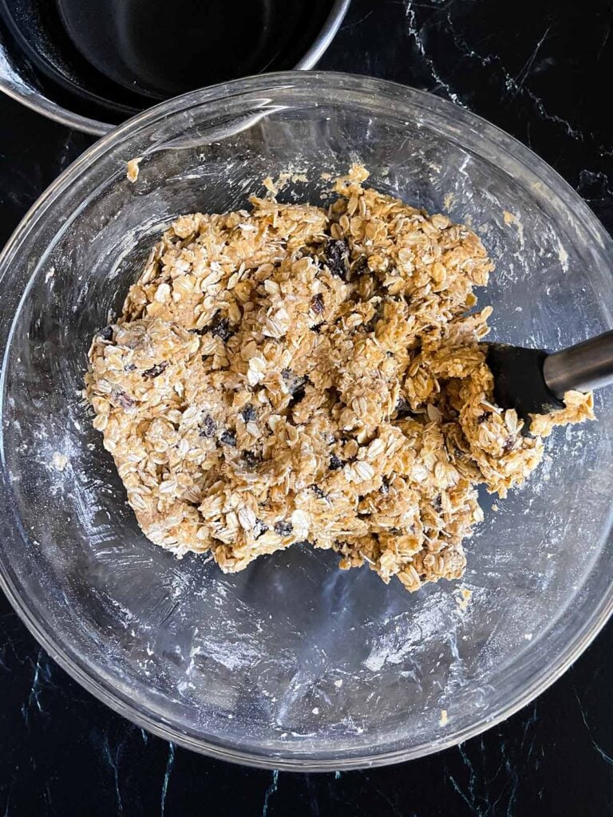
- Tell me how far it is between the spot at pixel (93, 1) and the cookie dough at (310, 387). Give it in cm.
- 22.7 cm.
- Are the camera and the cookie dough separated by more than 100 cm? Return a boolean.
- False
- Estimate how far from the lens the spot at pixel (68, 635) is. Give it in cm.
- 47.9 cm.
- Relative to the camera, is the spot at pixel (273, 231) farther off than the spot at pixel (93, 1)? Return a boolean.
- False
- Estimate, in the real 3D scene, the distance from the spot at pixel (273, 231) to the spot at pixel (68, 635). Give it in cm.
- 18.4 cm.
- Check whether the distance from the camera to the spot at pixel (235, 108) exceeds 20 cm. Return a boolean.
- True
